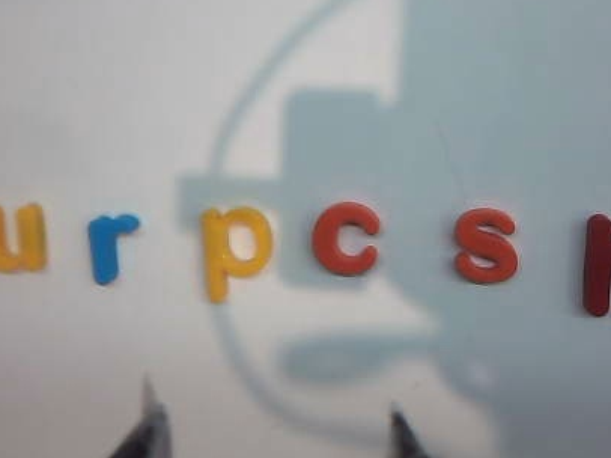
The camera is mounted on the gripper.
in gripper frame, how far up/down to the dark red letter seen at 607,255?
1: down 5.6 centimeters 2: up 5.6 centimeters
1
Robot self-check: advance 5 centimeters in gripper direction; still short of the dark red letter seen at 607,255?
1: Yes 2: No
1
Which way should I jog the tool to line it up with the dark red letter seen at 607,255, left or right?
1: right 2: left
1
